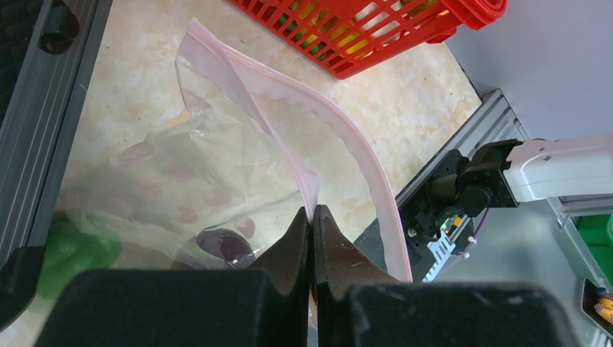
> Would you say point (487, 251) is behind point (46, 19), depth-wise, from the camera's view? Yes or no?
yes
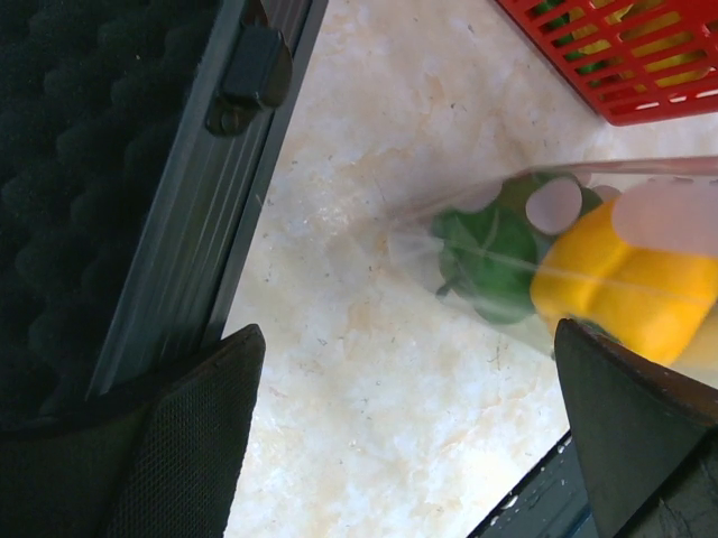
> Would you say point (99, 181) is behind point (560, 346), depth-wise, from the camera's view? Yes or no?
no
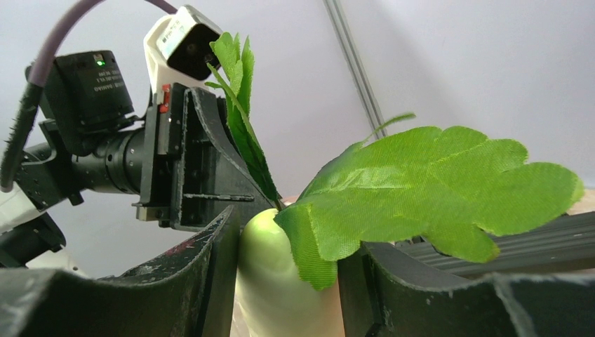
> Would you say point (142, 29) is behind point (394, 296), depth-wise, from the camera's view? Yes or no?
yes
